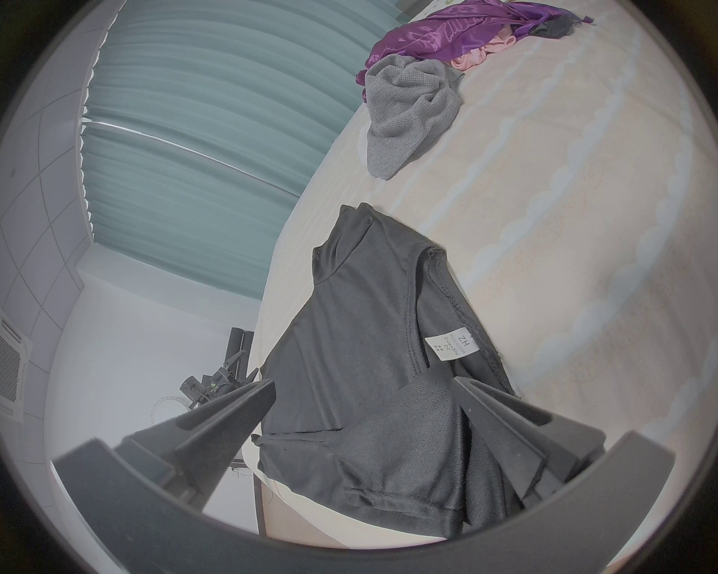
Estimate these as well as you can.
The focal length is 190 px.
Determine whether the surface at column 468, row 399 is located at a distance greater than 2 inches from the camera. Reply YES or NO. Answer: YES.
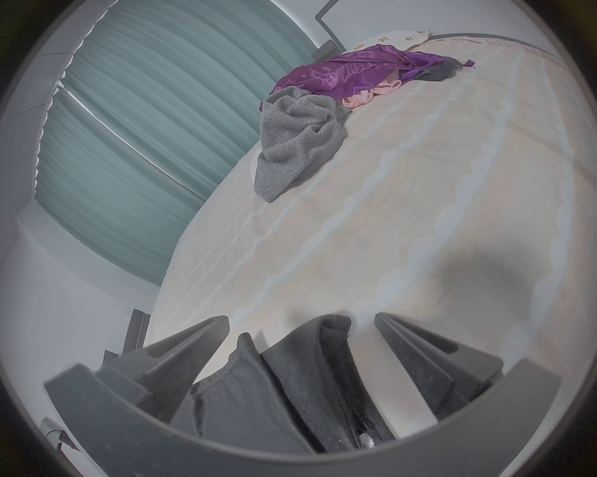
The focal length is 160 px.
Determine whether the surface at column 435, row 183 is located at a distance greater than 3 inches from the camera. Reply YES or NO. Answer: YES.
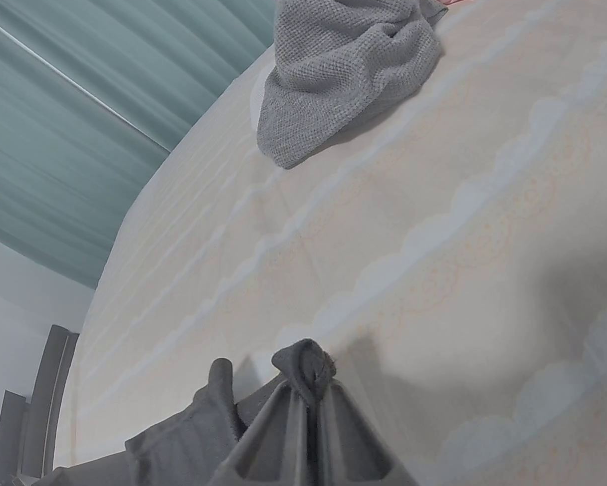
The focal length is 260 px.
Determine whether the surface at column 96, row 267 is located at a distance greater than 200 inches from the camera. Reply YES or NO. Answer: NO.
